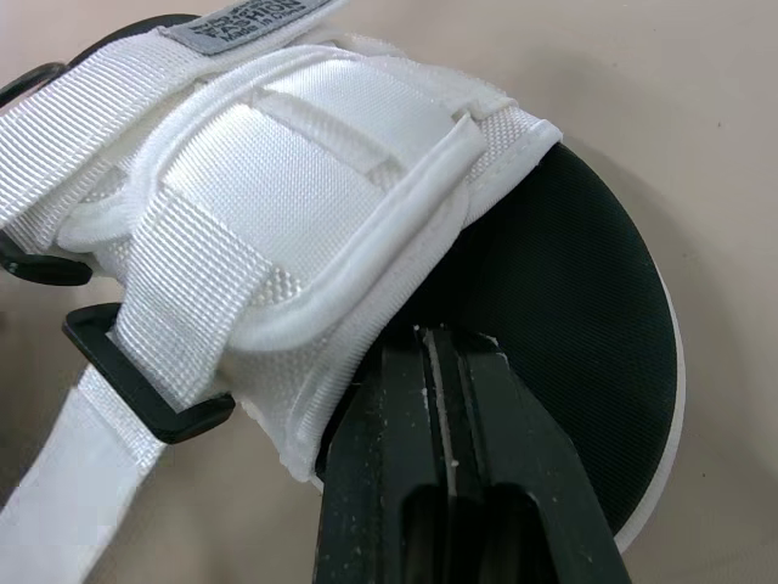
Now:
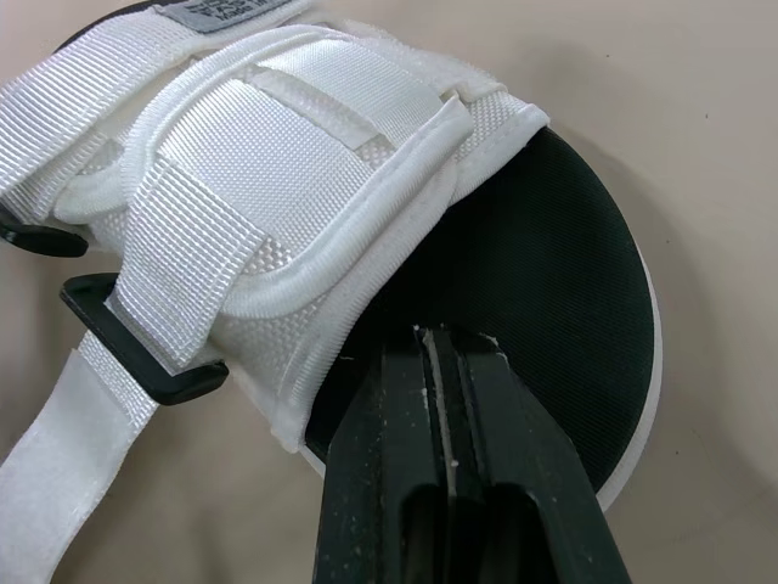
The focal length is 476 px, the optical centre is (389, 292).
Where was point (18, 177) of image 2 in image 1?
[21, 207]
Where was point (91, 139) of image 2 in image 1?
[95, 166]
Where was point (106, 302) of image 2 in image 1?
[109, 335]
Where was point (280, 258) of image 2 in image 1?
[289, 288]
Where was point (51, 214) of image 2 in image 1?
[55, 243]
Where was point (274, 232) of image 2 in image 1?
[282, 262]
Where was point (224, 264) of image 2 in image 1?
[230, 296]
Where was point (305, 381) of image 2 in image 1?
[319, 413]
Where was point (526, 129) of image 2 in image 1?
[539, 147]
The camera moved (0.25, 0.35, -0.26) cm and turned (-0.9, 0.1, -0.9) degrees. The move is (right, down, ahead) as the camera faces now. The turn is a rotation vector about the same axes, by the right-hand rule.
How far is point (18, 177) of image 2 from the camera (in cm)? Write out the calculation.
Same point in image 1: (21, 207)
Lens distortion: small
Corrected for the turn = (21, 207) rotated by (0.9, -0.1, 0.9) degrees = (20, 193)
Disparity in y = 193 - 177 = 16 px
Pixels from centre = 193 - 292 = -99 px
Depth = (focal length * move down - pixels from centre * move ahead) / disparity = (476 * 0.35 - (-99) * (-0.26)) / 16 = (166.6 - 25.74) / 16 = 140.86 / 16 = 8.8 cm
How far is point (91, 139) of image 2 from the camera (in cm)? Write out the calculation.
Same point in image 1: (95, 166)
Lens distortion: small
Corrected for the turn = (95, 166) rotated by (0.9, -0.1, 0.9) degrees = (95, 153)
Disparity in y = 153 - 139 = 14 px
Pixels from centre = 153 - 292 = -139 px
Depth = (focal length * move down - pixels from centre * move ahead) / disparity = (476 * 0.35 - (-139) * (-0.26)) / 14 = (166.6 - 36.14) / 14 = 130.46 / 14 = 9.3 cm
